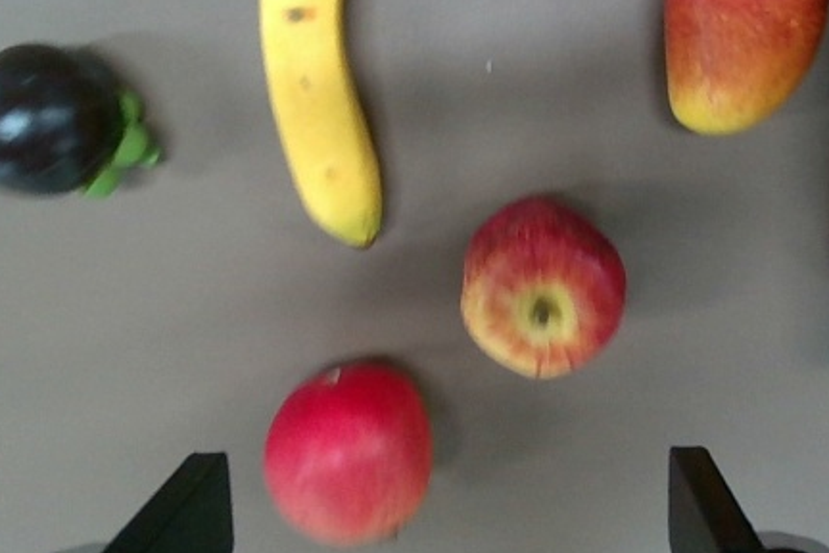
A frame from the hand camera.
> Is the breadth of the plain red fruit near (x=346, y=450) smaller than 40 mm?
nope
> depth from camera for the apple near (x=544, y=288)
295 mm
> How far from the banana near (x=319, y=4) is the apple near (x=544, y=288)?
140 mm
